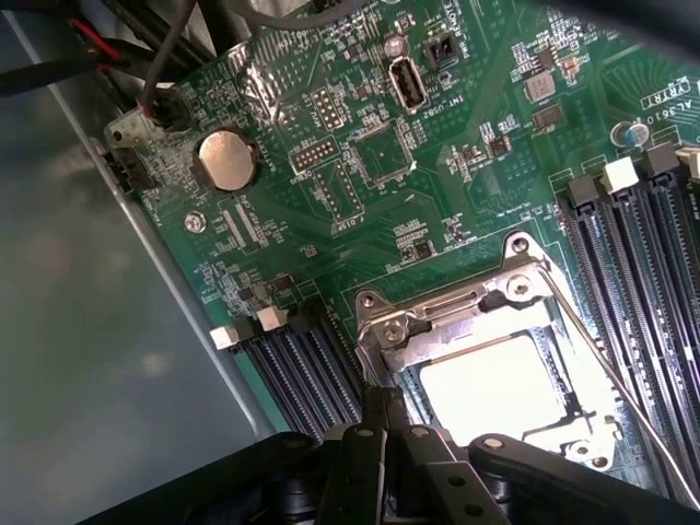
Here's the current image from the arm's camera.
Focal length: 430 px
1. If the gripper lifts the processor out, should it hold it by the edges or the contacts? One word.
Edges
2. Along the viewing direction, how far away is the round battery at (225, 161)? Measure in inches.
Roughly 5.7 inches.
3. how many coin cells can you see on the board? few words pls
Just one
4. Point (562, 231) and the cpu at (492, 385): distance? Measure in inches.
Roughly 2.3 inches.
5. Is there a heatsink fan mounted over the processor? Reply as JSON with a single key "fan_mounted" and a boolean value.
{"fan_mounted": false}
6. Please compute the straight-line distance between point (509, 299) and the round battery at (225, 161). Measure in inches.
Roughly 4.2 inches.
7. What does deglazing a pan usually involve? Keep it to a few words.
Adding liquid to loosen browned bits
